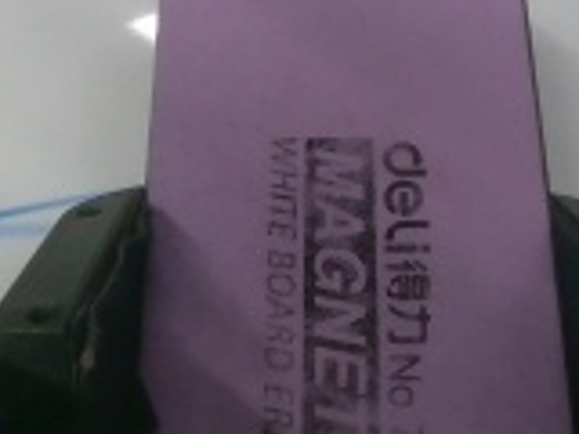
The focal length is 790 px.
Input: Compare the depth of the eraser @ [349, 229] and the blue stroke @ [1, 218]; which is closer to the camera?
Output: the eraser
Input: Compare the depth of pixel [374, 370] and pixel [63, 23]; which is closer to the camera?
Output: pixel [374, 370]
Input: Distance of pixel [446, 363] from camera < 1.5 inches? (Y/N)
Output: N
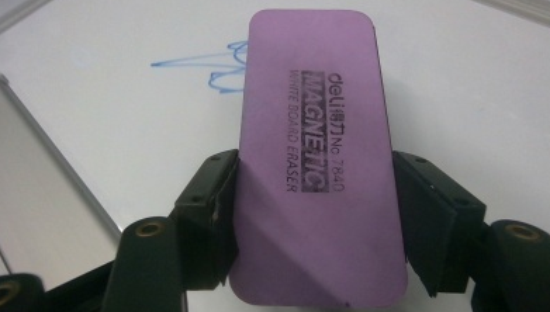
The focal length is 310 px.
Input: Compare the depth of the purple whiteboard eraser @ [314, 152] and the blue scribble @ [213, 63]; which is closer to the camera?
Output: the purple whiteboard eraser
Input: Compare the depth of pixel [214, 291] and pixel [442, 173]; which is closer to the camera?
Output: pixel [442, 173]
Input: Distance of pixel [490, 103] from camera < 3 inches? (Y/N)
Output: N
